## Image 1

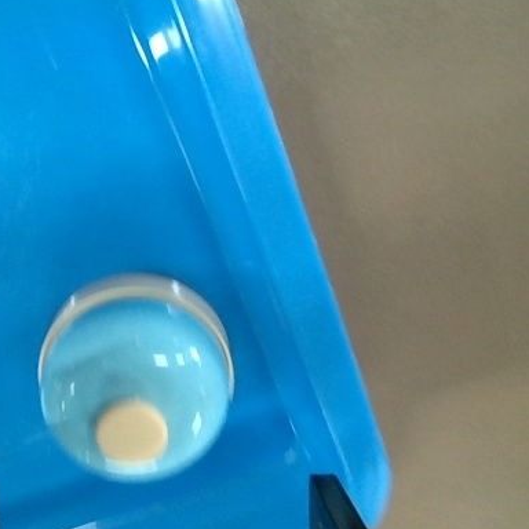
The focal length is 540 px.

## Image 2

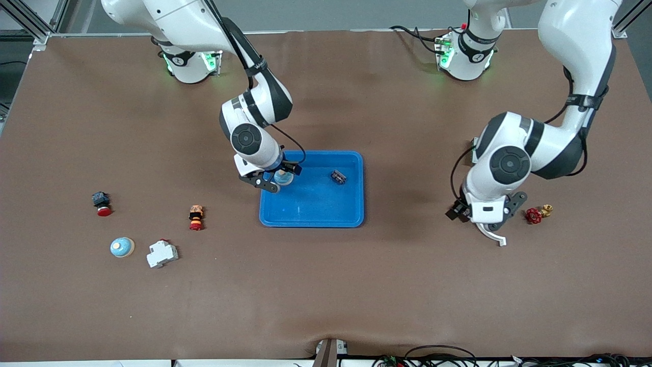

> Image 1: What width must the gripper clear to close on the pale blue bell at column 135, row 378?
Roughly 6.0 cm
